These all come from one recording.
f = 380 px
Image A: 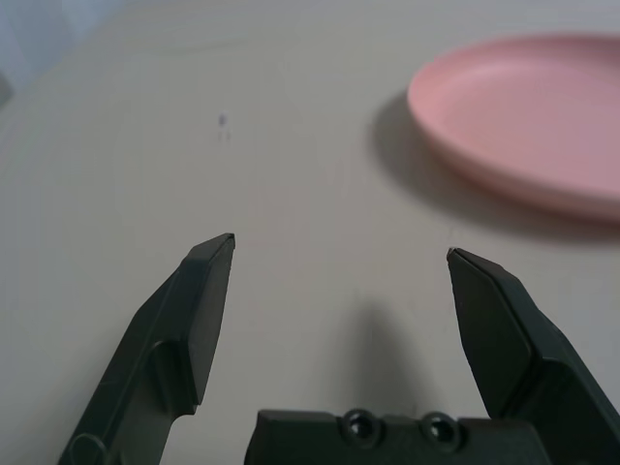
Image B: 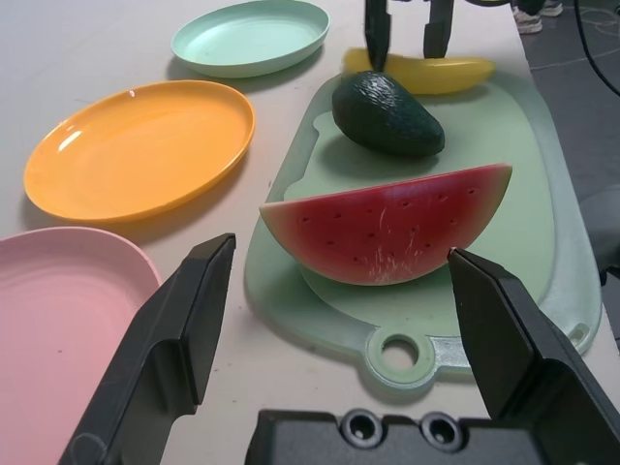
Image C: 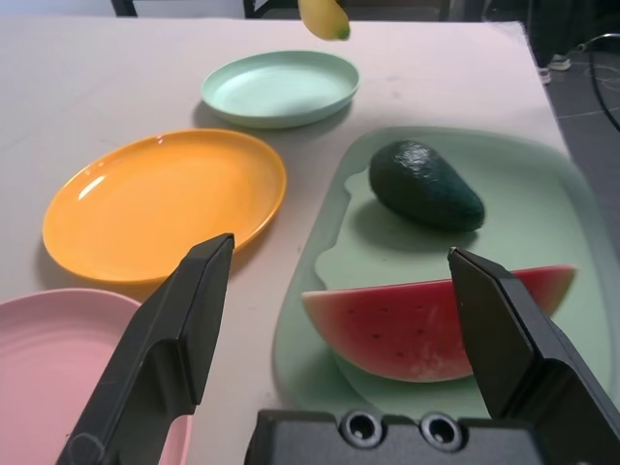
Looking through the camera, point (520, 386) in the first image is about 8.2 cm away.
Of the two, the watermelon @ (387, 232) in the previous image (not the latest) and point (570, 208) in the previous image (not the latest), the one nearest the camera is the watermelon @ (387, 232) in the previous image (not the latest).
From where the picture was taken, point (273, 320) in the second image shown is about 20.1 cm away.
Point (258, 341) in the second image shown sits 19.5 cm from the camera.
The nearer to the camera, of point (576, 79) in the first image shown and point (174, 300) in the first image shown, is point (174, 300) in the first image shown.
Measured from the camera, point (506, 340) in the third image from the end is 8.9 cm away.
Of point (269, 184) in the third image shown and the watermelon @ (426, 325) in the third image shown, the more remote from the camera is point (269, 184) in the third image shown.
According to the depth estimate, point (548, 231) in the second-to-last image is 22.1 cm from the camera.
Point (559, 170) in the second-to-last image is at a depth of 25.3 cm.
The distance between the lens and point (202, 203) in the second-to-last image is 27.0 cm.
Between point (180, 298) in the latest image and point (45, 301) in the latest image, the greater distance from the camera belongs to point (45, 301) in the latest image.
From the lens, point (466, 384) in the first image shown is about 14.0 cm away.
